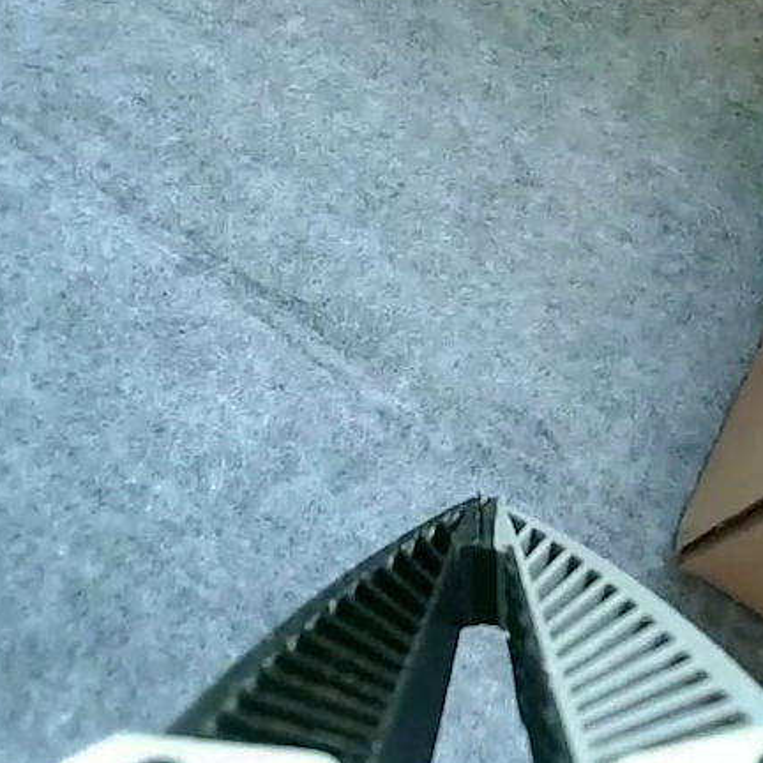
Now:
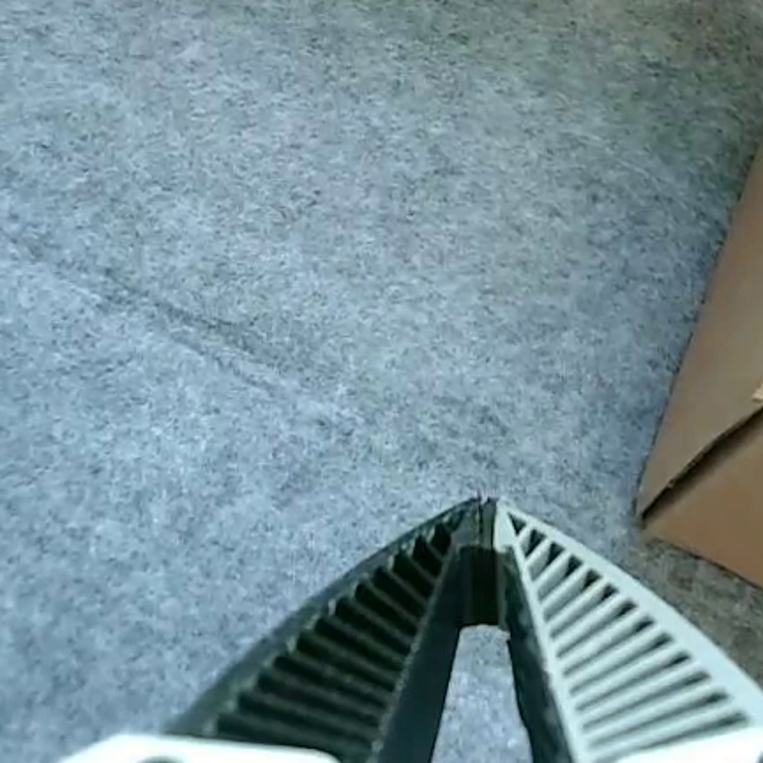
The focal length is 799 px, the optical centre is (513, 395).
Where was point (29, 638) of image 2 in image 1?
[78, 588]
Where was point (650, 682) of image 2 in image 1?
on the gripper
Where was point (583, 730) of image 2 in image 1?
on the gripper
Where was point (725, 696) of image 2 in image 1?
on the gripper
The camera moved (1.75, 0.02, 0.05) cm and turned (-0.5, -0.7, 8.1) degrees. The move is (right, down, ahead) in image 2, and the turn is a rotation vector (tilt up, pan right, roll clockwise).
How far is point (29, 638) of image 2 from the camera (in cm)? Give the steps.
Match in image 1: (78, 588)
Lens distortion: small
Without the rotation = (78, 588) rotated by (0.5, 0.7, -8.1) degrees = (122, 638)
Disparity in x = 122 - 29 = 93 px
Pixels from centre = 122 - 513 = -391 px
Depth = (focal length * move right - pixels from centre * move ahead) / disparity = (799 * 1.75 - (-391) * 0.05) / 93 = (1398.25 - (-19.55)) / 93 = 1417.8 / 93 = 15.2 cm
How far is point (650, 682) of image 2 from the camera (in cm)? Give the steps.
Match in image 1: it moves with the camera, so can't triangulate
Estimated depth ≈ 9.1 cm
